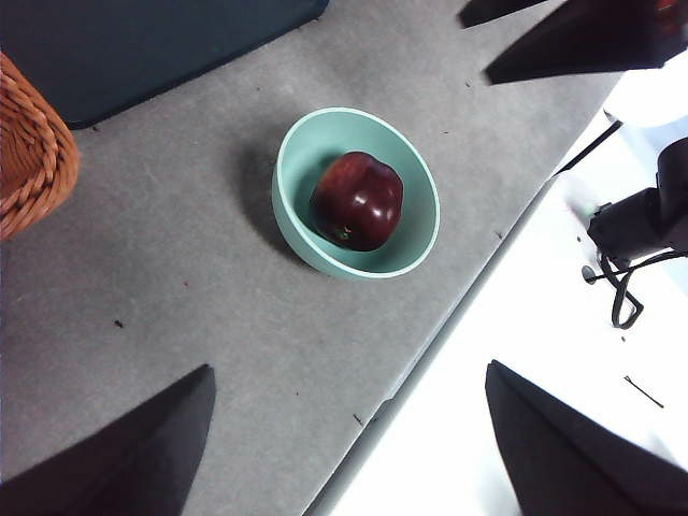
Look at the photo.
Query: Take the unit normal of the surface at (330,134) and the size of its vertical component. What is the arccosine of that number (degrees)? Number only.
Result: 67
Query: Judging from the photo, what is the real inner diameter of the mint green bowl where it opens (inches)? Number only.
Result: 4
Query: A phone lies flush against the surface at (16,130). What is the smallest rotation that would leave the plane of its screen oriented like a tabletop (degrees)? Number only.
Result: 63
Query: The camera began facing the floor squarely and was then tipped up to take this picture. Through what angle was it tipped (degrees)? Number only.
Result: 33
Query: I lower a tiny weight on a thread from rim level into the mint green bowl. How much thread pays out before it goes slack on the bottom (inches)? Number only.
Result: 2
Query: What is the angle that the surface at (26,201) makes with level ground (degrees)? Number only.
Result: 3
